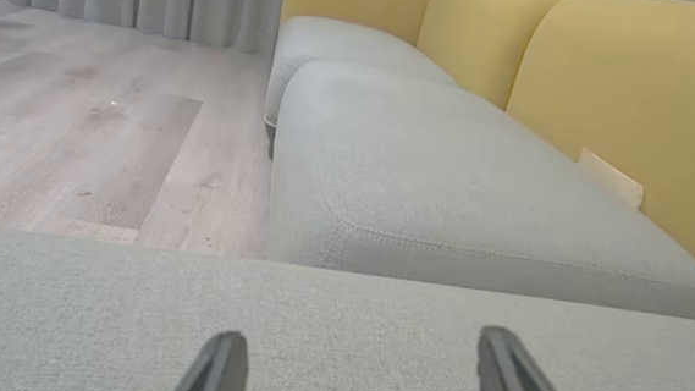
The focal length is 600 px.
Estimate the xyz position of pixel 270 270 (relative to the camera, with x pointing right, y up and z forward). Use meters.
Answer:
(-0.058, -0.057, 0.447)

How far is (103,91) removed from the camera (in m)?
2.252

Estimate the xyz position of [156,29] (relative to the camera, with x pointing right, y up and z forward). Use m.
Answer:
(-1.110, 0.951, 3.688)

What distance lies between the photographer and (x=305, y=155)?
0.935m

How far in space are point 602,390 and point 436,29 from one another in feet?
7.775

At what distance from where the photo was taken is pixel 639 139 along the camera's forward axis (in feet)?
3.590

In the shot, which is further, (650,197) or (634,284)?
(650,197)

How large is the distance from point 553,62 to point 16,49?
2143mm

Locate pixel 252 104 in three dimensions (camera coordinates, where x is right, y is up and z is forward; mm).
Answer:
(-391, 366, 2557)

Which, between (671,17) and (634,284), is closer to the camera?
(634,284)

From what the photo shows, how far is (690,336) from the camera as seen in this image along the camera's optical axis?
0.482 metres

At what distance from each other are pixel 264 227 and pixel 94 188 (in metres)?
0.407

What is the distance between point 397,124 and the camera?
3.384 feet

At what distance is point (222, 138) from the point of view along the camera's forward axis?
201.3 cm

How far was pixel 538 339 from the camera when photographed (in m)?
0.409

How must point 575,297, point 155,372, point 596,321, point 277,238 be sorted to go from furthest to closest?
point 277,238 → point 575,297 → point 596,321 → point 155,372

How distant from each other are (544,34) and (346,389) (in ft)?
4.883

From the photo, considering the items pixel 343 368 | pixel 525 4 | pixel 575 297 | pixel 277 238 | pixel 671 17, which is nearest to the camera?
pixel 343 368

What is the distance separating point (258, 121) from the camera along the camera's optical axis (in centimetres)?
232.7

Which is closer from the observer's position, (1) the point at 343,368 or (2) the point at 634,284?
(1) the point at 343,368

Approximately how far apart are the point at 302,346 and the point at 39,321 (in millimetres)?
144

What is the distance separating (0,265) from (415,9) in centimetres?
269.4

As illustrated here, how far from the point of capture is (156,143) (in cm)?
183.7
